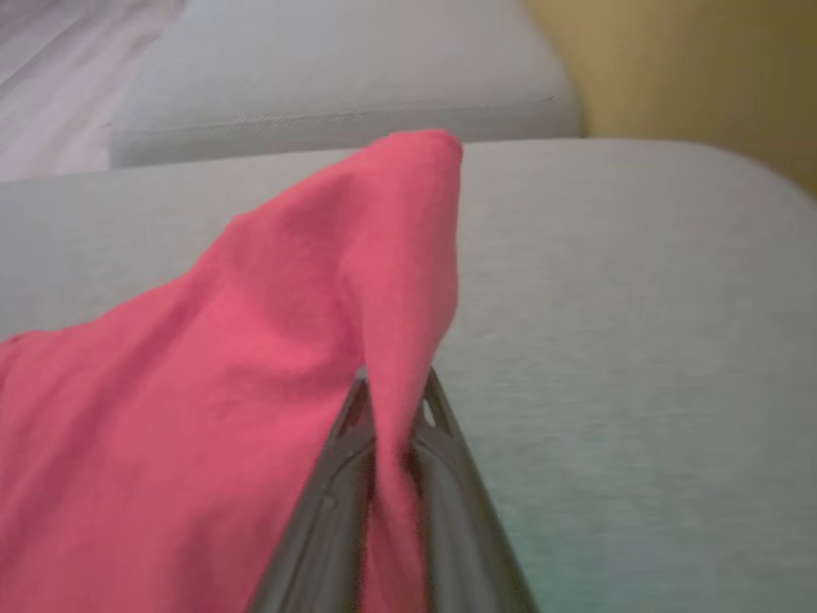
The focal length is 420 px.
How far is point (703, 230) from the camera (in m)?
0.253
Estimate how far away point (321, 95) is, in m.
0.438
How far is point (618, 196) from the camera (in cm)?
27.4
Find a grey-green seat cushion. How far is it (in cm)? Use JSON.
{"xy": [273, 75], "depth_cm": 45.3}
